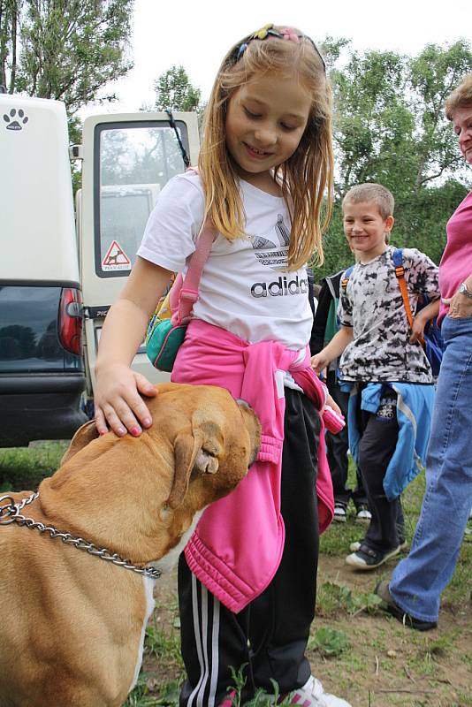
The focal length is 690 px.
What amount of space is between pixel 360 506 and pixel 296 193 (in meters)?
3.50

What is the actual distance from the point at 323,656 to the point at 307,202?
6.67ft

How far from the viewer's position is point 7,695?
1.91 meters

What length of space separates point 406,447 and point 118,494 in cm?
260

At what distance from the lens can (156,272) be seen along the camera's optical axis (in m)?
2.25

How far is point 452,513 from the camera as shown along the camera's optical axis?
337 cm

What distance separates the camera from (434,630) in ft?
11.2

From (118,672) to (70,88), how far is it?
22.4m

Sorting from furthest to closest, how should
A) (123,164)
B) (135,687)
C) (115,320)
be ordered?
(123,164)
(135,687)
(115,320)

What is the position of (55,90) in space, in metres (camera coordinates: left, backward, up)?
(5.51, -21.12, 8.02)

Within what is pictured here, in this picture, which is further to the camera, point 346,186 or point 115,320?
point 346,186

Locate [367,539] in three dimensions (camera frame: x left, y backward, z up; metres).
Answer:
(-0.82, -4.30, -1.16)

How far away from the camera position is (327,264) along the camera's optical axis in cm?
2308

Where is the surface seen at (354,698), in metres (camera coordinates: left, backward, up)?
(-0.48, -2.81, -1.40)

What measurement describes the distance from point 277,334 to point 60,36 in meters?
22.2

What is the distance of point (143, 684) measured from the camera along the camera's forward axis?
2793 mm

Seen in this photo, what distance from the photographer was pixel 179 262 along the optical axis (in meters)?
2.24

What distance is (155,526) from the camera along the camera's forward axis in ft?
6.56

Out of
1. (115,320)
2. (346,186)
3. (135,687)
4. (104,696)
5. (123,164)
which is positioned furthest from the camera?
(346,186)

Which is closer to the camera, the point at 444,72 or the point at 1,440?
the point at 1,440

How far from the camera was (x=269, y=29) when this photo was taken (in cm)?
235

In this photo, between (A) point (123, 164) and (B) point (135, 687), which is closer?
(B) point (135, 687)

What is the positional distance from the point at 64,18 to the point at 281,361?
22713 mm
